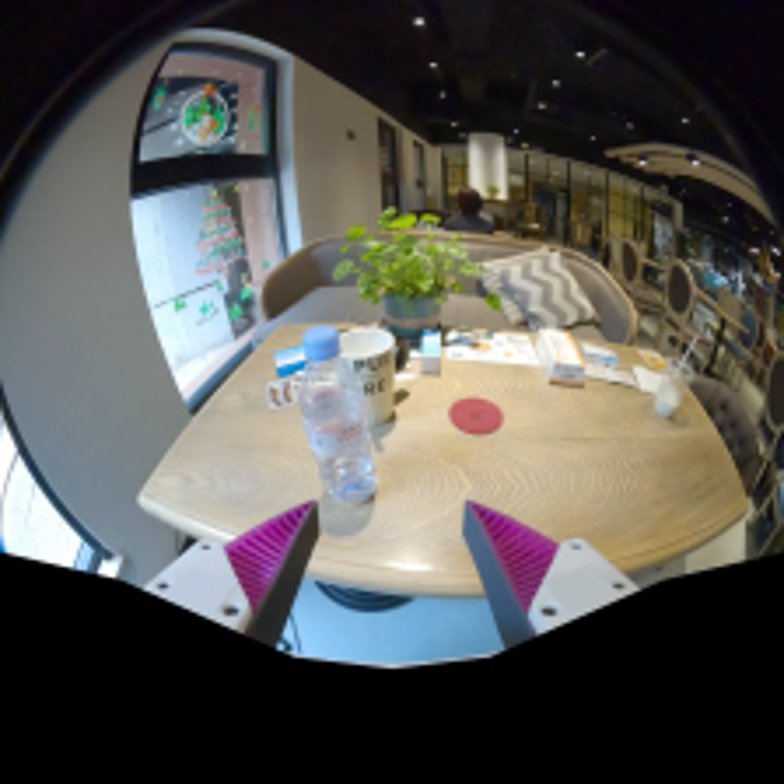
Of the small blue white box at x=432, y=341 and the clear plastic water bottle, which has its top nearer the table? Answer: It's the small blue white box.
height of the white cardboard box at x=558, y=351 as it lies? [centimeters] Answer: Its top is 5.1 cm up.
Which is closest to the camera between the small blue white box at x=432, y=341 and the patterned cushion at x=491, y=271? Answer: The small blue white box, it seems.
